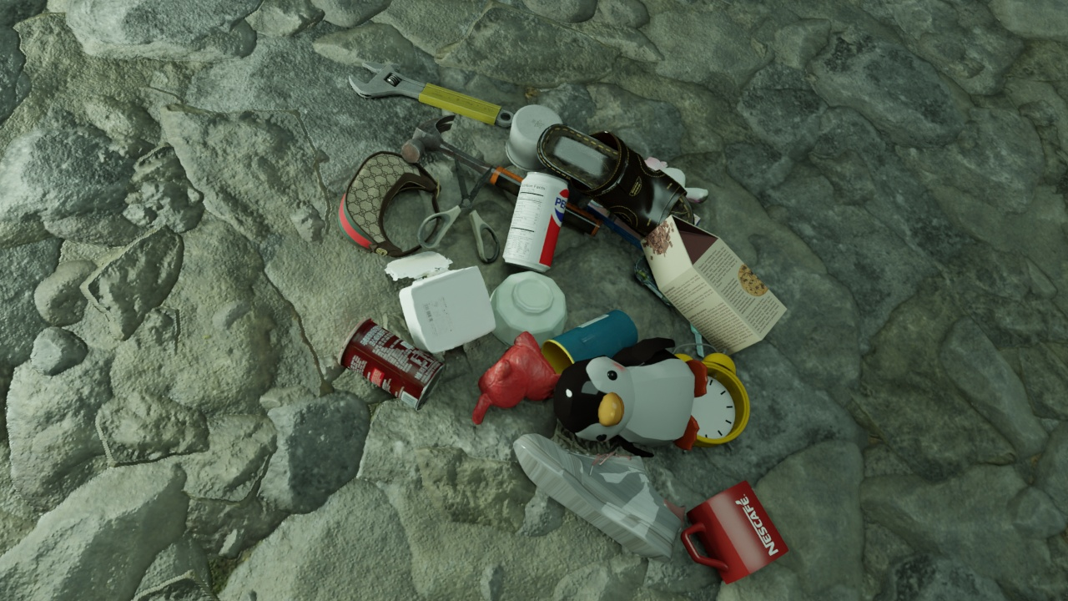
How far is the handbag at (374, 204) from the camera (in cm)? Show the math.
Edge pixels: (415, 164), (373, 252)
Actual span parallel to the image plane ≈ 14.4 cm
Span in the image = sqrt((415 - 373)^2 + (252 - 164)^2) = 98 px
Focal length ≈ 770 px
Distance from the camera = focal length * actual span / span in the image = 770 * 14.4 / 98 = 113.1 cm
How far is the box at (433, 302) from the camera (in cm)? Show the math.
Edge pixels: (424, 251), (460, 346)
Actual span parallel to the image plane ≈ 13.9 cm
Span in the image = sqrt((460 - 424)^2 + (346 - 251)^2) = 102 px
Distance from the camera = focal length * actual span / span in the image = 770 * 13.9 / 102 = 104.9 cm
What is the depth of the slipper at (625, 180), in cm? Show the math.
Edge pixels: (554, 124), (692, 223)
Actual span parallel to the image plane ≈ 25.1 cm
Span in the image = sqrt((692 - 554)^2 + (223 - 124)^2) = 170 px
Distance from the camera = focal length * actual span / span in the image = 770 * 25.1 / 170 = 113.7 cm
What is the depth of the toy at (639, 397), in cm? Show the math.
Edge pixels: (553, 393), (705, 393)
Actual span parallel to the image plane ≈ 19.4 cm
Span in the image = 705 - 553 = 152 px
Distance from the camera = focal length * actual span / span in the image = 770 * 19.4 / 152 = 98.3 cm
